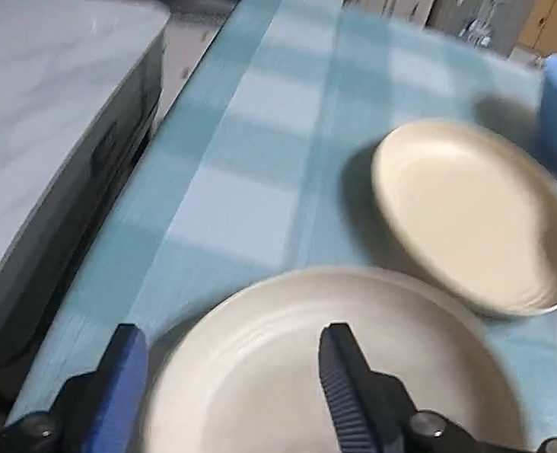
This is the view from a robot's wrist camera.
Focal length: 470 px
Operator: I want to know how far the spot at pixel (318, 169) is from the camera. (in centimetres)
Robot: 36.3
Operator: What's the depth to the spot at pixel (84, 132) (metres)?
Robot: 0.463
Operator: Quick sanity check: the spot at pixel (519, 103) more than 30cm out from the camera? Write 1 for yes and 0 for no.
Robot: 1
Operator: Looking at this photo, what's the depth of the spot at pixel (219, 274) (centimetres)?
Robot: 28.1
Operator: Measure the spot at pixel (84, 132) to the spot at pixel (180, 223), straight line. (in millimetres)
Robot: 239
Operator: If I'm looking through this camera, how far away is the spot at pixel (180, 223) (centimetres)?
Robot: 29.9
